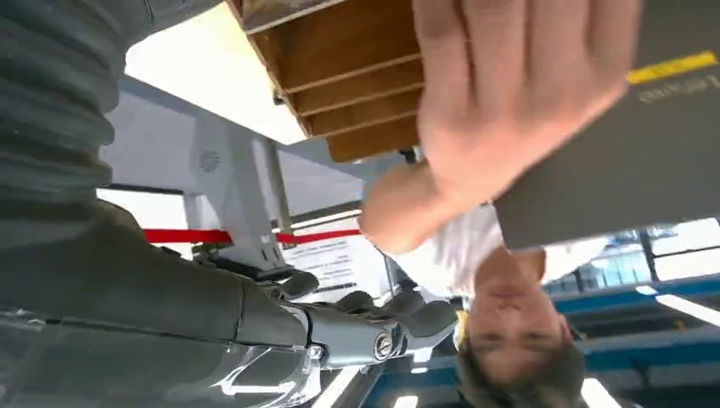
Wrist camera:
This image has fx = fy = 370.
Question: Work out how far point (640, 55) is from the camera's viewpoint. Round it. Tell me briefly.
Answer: Looks like 0.35 m.

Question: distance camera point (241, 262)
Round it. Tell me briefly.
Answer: Estimated at 1.44 m.

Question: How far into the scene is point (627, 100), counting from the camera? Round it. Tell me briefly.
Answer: Depth: 0.34 m.

